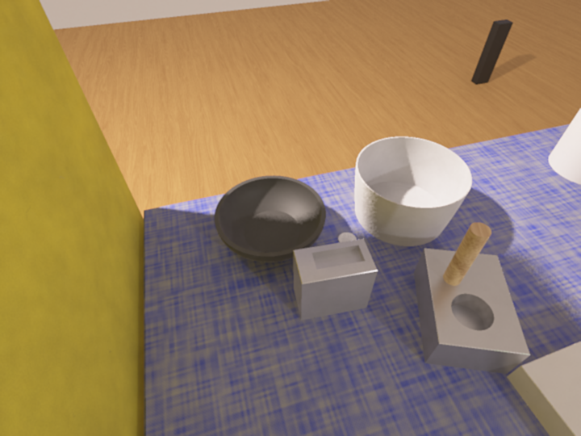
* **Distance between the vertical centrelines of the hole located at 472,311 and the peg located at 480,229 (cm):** 3.2 centimetres
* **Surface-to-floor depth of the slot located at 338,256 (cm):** 0.7 centimetres
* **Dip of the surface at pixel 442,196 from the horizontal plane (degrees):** 82 deg
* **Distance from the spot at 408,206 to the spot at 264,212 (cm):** 16.0 centimetres
